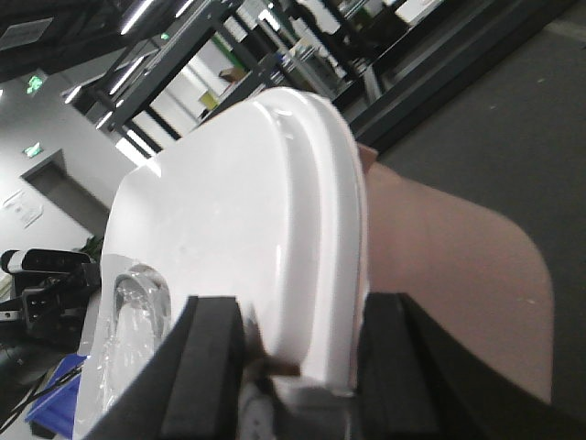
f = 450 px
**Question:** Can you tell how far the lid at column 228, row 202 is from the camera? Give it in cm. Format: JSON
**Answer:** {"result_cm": 14.9}

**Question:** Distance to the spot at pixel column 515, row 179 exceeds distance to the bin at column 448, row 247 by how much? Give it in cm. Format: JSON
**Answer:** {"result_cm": 46.2}

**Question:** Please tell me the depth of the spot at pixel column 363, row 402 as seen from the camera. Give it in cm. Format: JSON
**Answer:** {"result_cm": 8.7}

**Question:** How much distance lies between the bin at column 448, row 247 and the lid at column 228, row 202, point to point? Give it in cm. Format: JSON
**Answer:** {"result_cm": 8.6}

